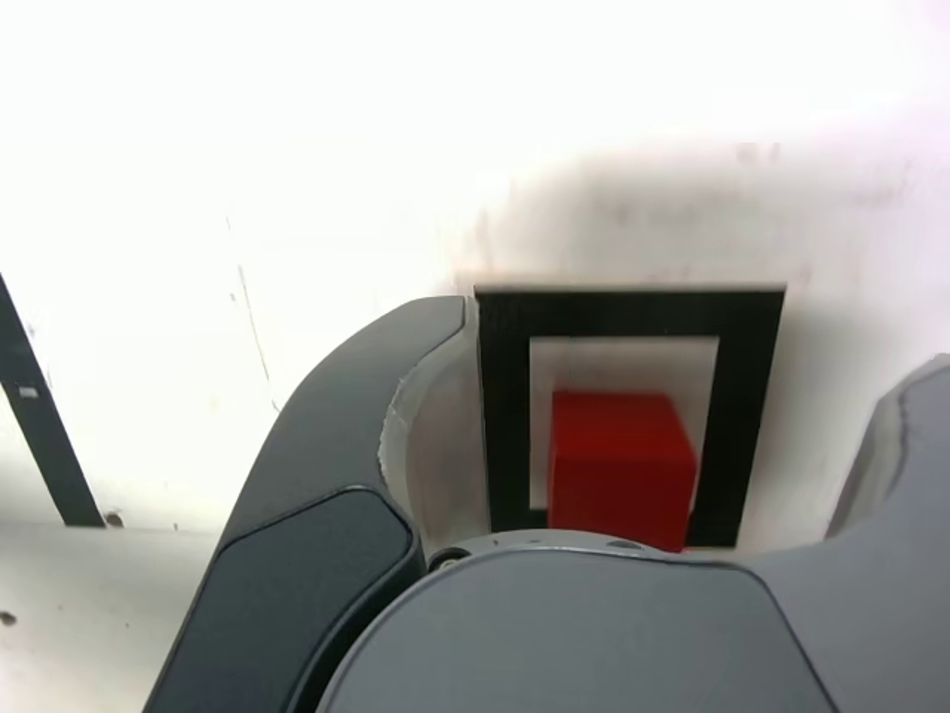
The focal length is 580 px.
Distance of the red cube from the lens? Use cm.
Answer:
16.4
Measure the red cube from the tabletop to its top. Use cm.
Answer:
4.1
